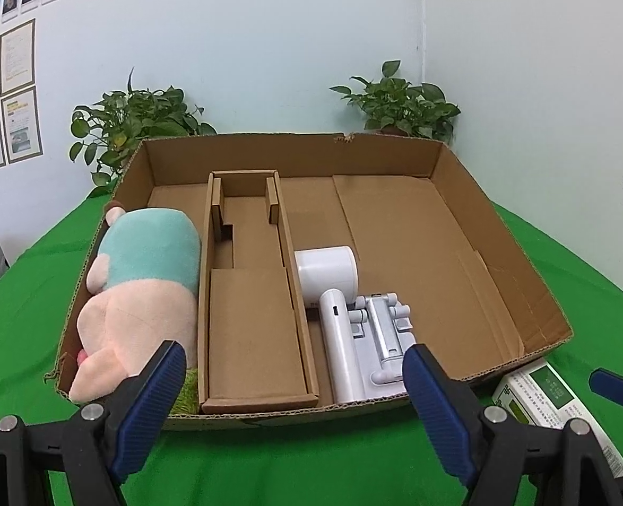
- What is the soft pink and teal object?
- A plush toy
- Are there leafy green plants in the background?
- Yes, there are.
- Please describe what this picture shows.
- An open cardboard box on a green-covered table holds a plush toy, a narrow cardboard insert and white objects, with robotic grippers in the foreground and leafy plants behind.
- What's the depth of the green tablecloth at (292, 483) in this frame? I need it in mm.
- 195mm.
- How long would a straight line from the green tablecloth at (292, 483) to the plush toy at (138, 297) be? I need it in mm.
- 173mm.
